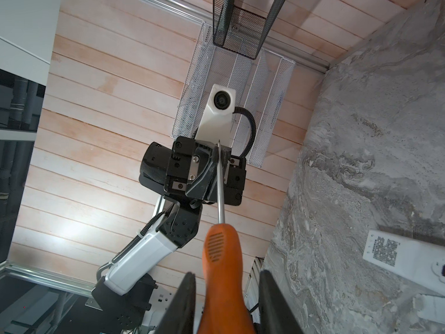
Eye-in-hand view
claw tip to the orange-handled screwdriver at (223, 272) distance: 0.010 m
